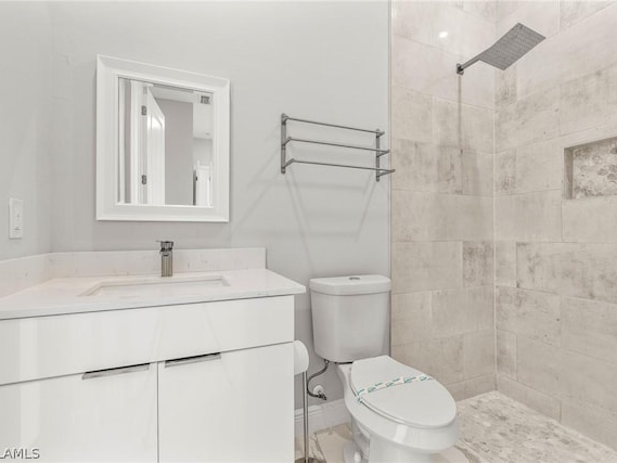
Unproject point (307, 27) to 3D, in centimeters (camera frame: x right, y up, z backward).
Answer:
(-1, 103, -155)

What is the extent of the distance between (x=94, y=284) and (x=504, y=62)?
2266 mm

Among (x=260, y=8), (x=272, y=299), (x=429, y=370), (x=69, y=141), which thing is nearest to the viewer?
(x=272, y=299)

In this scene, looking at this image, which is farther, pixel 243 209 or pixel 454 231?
pixel 454 231

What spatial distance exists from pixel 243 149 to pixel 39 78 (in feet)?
2.44

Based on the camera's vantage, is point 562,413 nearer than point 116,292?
No

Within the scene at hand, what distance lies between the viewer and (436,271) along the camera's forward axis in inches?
71.2

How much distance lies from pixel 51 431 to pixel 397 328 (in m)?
1.47

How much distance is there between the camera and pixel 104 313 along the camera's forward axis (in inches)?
30.5

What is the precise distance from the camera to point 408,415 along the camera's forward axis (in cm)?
100

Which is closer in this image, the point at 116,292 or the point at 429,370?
the point at 116,292

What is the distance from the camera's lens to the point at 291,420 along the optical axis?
1.01m

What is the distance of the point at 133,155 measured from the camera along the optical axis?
1.26 meters

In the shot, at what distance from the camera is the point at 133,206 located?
4.11 ft

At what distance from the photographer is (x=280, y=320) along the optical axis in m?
0.97

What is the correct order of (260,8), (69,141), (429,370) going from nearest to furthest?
(69,141) < (260,8) < (429,370)

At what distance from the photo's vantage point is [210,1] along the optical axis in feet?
4.50

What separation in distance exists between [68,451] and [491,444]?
173cm

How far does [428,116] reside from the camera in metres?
1.80

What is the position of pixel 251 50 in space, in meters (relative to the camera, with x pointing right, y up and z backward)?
(-0.27, 0.85, -1.44)

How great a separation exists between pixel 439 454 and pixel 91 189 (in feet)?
6.21

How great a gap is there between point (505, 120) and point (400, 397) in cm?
180

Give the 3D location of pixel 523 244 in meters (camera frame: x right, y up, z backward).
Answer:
(1.29, -0.08, -1.85)
